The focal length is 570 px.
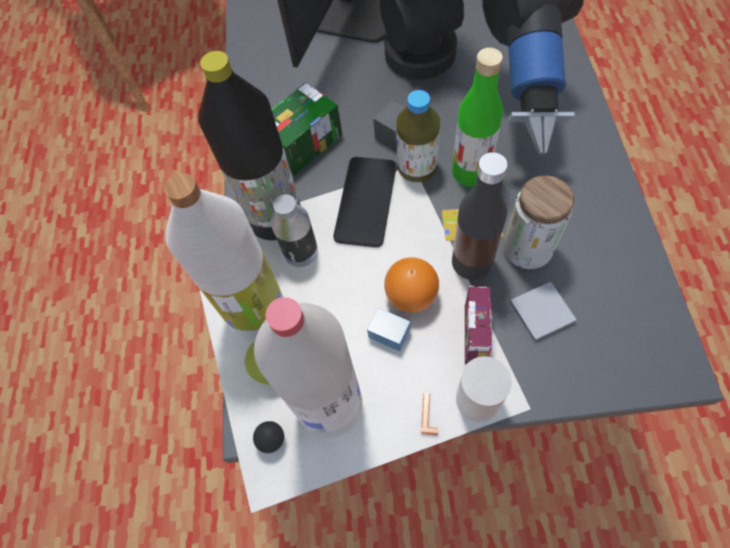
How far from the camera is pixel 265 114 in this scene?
66.9cm

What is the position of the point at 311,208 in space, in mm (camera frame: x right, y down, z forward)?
(-84, -102, 890)

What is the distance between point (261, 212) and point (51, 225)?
118.4 cm

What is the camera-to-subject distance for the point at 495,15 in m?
0.83

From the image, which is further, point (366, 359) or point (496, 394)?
point (366, 359)

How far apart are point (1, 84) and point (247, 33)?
1.38 m

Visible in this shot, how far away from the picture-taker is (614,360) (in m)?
0.75

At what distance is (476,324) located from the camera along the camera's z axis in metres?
0.71

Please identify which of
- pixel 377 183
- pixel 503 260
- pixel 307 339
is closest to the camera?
pixel 307 339

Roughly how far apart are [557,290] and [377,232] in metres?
0.27

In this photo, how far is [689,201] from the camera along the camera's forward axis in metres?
1.57

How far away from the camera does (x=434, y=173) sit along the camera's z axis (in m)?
0.90

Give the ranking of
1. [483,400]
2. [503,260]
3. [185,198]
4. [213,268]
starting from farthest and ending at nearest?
[503,260] → [483,400] → [213,268] → [185,198]

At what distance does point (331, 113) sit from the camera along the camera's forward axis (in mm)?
891

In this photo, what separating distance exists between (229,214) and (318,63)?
0.55m

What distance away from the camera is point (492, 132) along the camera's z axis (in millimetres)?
781

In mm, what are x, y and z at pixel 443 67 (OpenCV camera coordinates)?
(137, -358, 982)

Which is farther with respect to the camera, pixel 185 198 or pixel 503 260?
pixel 503 260

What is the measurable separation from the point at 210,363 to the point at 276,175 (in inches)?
33.12

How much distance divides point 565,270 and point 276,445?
465 millimetres

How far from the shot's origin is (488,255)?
29.72 inches

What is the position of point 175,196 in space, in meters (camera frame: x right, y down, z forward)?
(-0.178, -0.073, 0.534)
